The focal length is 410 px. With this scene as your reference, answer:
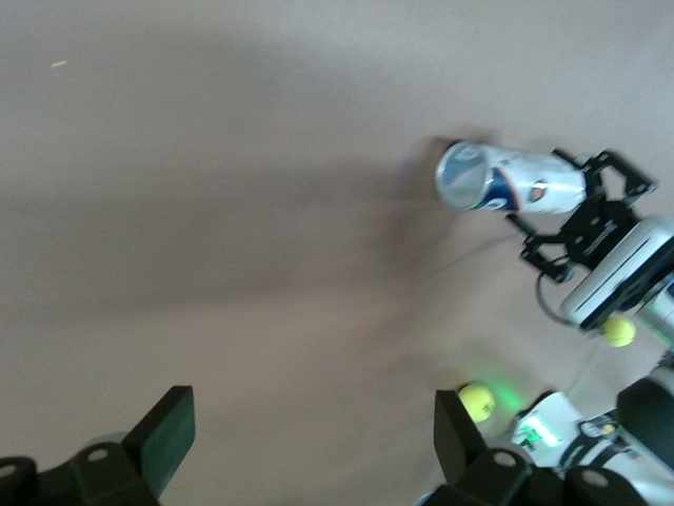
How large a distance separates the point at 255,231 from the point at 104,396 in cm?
22.9

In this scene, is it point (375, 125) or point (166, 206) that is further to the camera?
point (375, 125)

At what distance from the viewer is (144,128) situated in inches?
12.53

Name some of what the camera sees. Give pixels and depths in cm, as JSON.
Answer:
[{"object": "can", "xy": [512, 182], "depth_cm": 46.1}]

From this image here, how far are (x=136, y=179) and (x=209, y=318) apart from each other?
16.4 centimetres

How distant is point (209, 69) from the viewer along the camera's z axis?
0.321 m

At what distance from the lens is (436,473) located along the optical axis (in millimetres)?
927

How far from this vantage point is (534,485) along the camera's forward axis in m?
0.099

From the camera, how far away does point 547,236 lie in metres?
0.468

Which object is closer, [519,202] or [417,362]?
[519,202]

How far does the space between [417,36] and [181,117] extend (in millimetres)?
237

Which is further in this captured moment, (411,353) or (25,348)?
(411,353)

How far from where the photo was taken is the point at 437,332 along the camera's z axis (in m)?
0.655

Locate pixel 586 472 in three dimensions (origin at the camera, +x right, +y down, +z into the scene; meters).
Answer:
(0.059, 0.051, 0.097)

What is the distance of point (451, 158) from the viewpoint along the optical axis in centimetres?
47.4

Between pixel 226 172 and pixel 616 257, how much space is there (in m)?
0.393

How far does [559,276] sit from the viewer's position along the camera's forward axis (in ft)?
1.541

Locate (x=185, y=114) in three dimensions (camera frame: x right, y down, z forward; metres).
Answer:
(-0.125, -0.116, 0.328)
